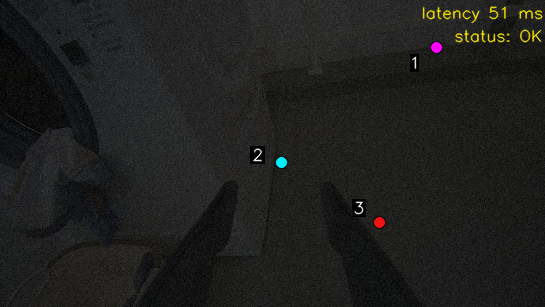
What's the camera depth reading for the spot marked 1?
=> 88.4 cm
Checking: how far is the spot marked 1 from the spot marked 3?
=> 89.9 cm
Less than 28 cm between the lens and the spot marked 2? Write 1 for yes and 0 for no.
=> 0
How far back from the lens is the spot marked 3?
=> 44.7 cm
